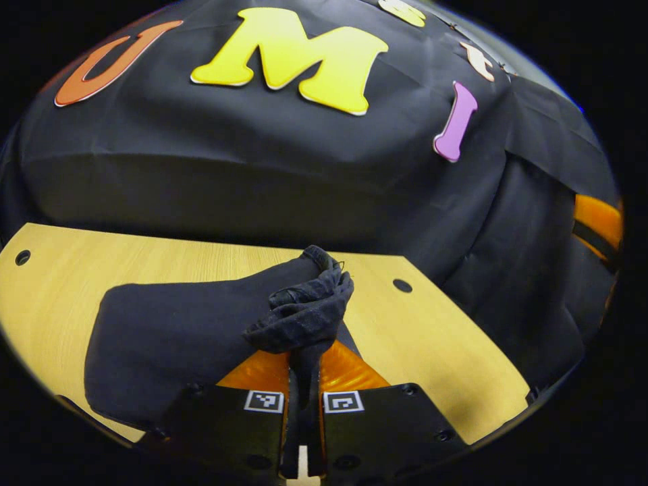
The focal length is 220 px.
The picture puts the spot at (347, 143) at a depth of 0.38 m.
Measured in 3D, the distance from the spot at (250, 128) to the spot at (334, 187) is 0.22 m.
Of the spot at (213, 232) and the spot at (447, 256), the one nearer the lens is the spot at (213, 232).
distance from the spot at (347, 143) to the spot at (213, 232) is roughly 0.34 m
